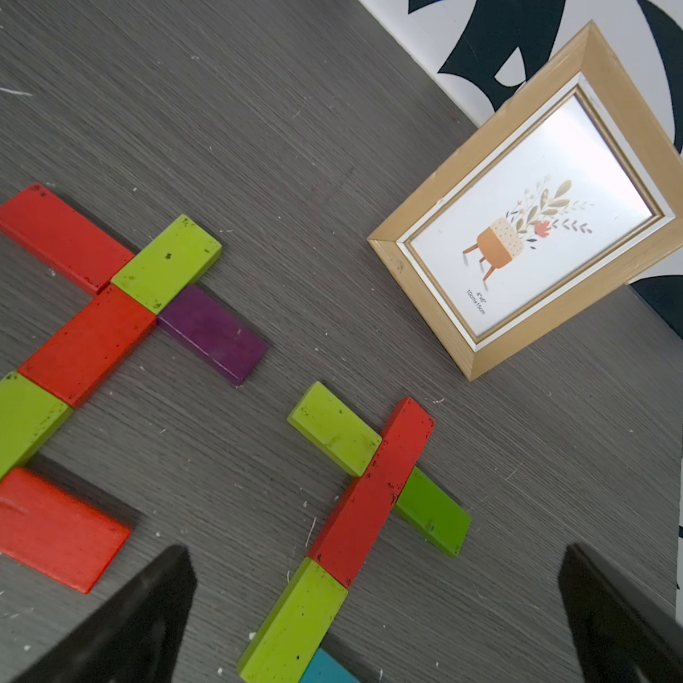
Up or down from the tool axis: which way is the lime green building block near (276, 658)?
Shift down.
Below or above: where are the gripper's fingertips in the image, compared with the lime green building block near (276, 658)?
In the image, the gripper's fingertips are above the lime green building block near (276, 658).
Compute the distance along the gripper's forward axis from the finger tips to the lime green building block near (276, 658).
4.8 cm from the fingertips.
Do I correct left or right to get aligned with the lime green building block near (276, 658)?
The answer is left.
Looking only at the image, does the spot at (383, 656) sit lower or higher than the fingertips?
In the image, the spot at (383, 656) appears lower than the fingertips.
